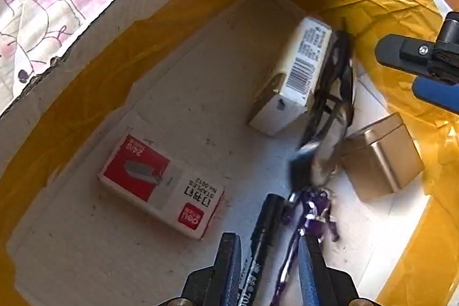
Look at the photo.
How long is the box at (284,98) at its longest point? I'd say 8.9 cm.
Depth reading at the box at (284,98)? Its depth is about 19.8 cm.
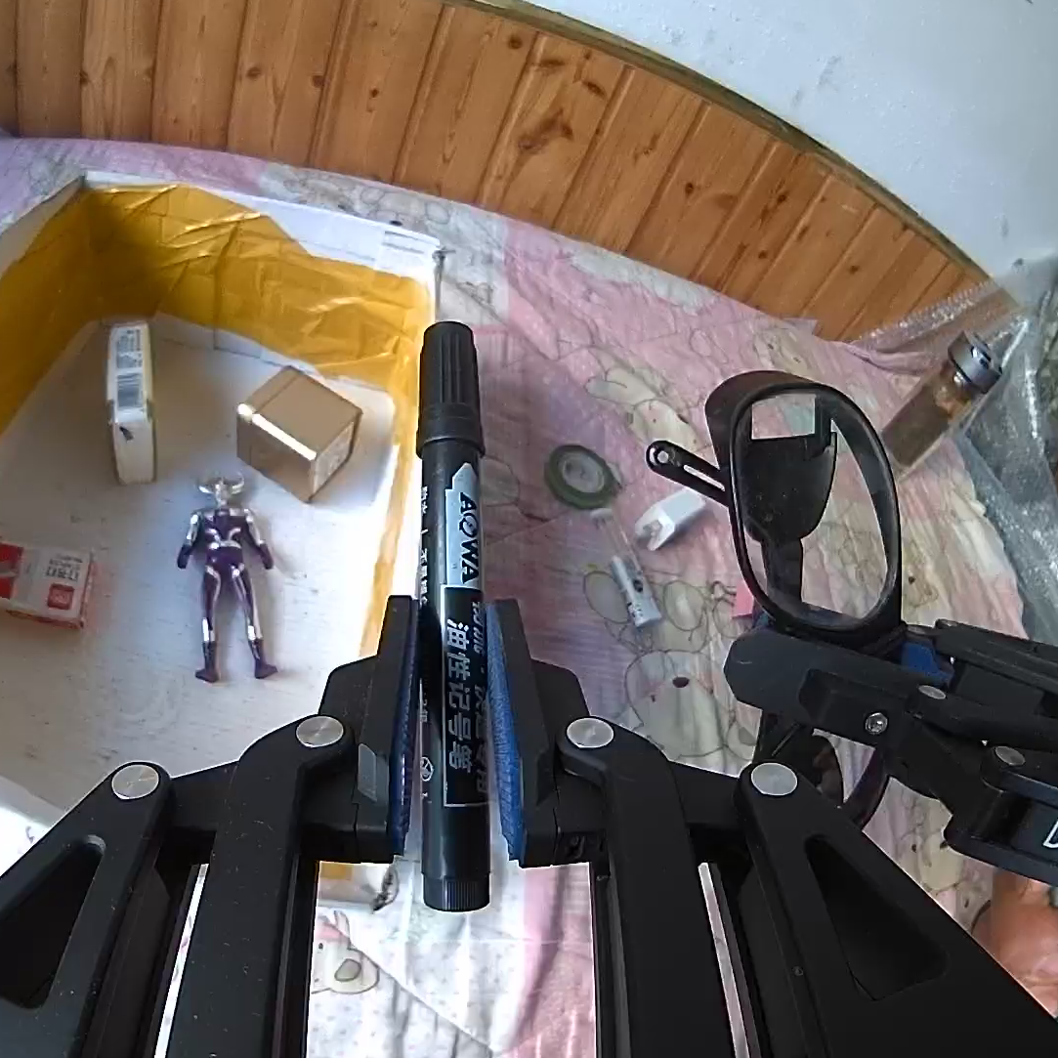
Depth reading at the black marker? Its depth is about 11.5 cm.
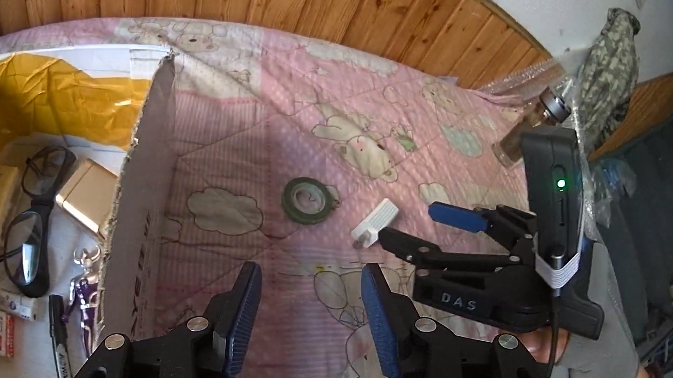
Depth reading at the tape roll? Its depth is about 27.2 cm.
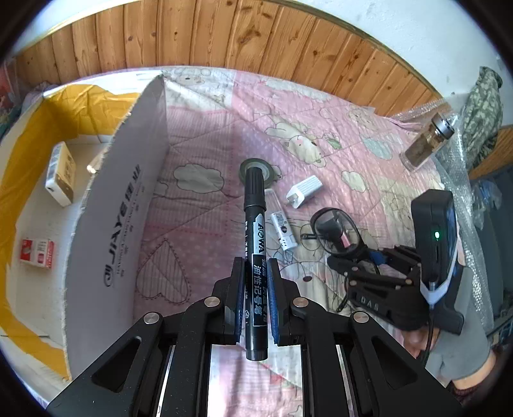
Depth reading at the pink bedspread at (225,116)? Its depth is about 30.9 cm.
